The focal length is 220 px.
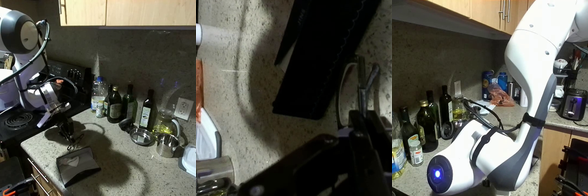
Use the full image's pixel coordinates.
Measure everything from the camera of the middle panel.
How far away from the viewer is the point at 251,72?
43.5 cm

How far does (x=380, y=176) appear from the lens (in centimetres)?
8.2

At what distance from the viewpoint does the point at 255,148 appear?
430 millimetres

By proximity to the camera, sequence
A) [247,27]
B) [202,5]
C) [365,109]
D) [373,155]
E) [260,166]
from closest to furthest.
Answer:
[373,155] → [365,109] → [260,166] → [247,27] → [202,5]

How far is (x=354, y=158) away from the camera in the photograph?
0.309ft

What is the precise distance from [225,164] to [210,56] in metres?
0.335

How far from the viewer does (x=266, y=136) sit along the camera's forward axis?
0.387 meters

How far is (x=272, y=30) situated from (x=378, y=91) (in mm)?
227

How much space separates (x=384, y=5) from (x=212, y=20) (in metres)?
0.588

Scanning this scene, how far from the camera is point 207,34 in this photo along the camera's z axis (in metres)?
0.728

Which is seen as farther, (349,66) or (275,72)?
(275,72)

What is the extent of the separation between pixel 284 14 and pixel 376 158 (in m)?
0.279

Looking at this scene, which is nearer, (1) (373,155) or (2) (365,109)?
(1) (373,155)

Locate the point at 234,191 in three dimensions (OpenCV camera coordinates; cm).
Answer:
(-12.0, 19.1, 46.2)

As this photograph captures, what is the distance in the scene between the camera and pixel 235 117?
1.728ft

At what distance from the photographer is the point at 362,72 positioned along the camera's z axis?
0.170m

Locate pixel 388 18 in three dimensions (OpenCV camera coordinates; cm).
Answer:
(8.1, -6.8, 17.8)
